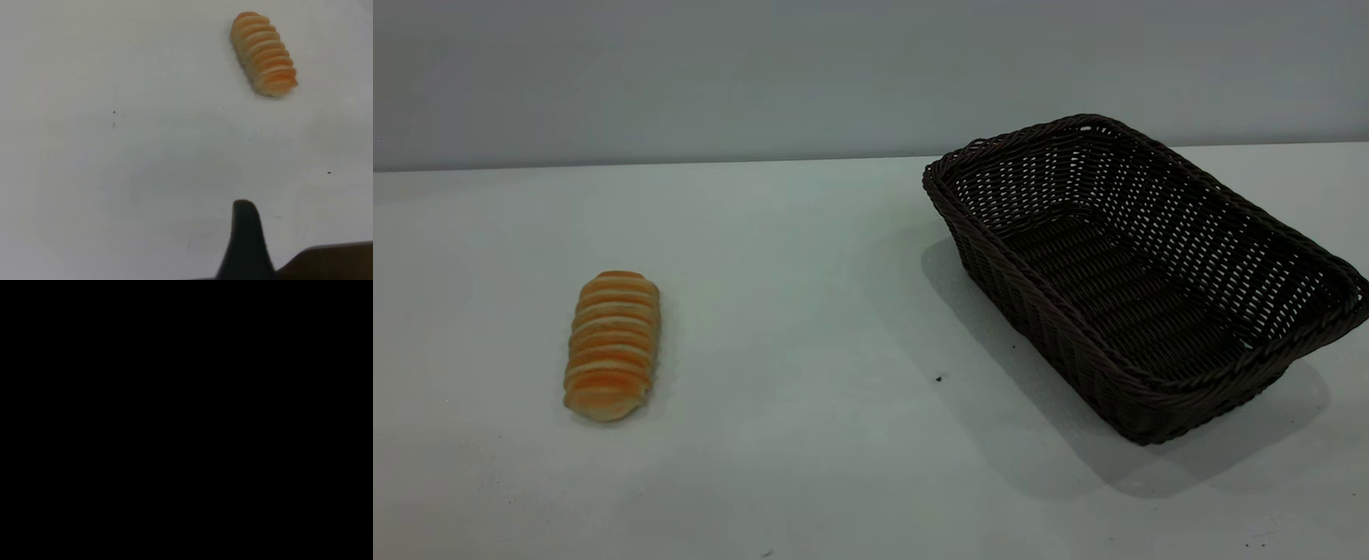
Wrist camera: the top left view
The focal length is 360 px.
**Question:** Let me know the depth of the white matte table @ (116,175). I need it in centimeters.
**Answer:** approx. 45.5 cm

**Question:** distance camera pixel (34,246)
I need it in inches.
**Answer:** approx. 16.3 in

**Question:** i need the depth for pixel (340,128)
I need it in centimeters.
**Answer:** approx. 48.4 cm

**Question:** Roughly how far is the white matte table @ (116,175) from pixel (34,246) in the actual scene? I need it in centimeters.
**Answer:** approx. 12.3 cm

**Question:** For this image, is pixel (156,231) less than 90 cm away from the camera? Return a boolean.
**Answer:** true

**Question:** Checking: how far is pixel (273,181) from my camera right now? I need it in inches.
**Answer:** approx. 17.7 in

